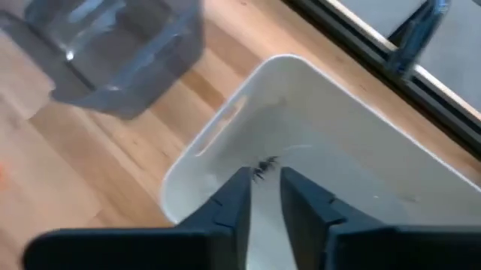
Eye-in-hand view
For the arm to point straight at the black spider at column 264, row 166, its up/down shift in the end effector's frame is 5.6 centimeters down.
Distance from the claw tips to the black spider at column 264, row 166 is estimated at 12.7 centimeters.
